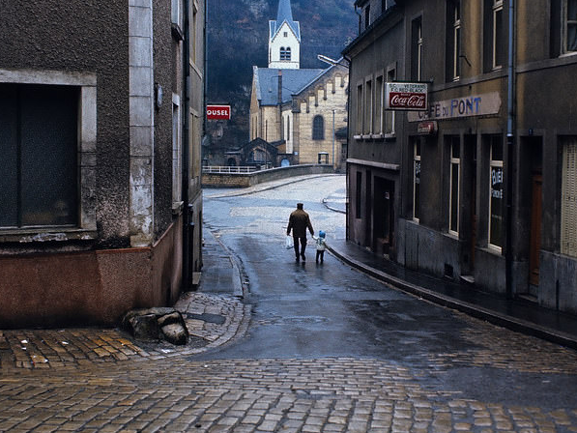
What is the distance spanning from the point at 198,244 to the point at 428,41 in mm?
7666

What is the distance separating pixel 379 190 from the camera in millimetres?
27856

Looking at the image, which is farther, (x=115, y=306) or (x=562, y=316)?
(x=562, y=316)

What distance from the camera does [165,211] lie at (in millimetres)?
12555

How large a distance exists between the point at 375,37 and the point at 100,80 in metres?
18.6

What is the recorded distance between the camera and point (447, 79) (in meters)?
19.1

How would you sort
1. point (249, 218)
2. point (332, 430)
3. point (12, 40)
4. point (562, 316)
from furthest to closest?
point (249, 218) > point (562, 316) > point (12, 40) > point (332, 430)

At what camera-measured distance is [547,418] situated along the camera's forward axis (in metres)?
6.66

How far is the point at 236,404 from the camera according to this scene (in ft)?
23.2

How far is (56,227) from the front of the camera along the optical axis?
394 inches

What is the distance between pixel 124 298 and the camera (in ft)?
33.3

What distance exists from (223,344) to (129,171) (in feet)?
8.31

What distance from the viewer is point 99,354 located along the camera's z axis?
9.02 metres

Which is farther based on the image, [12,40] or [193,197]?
[193,197]

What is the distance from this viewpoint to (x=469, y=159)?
58.6ft

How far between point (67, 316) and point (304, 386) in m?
3.40

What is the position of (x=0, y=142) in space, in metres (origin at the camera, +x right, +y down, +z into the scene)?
(-3.38, -0.87, 9.76)

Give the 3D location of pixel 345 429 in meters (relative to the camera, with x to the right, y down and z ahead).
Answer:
(0.44, 1.63, 6.36)

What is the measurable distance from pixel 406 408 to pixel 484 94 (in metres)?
10.8

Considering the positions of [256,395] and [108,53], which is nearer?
[256,395]

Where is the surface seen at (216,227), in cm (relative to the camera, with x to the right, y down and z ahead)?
(-310, 47, 3555)

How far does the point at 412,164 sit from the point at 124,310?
1371 centimetres

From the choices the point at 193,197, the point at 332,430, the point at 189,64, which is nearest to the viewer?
the point at 332,430
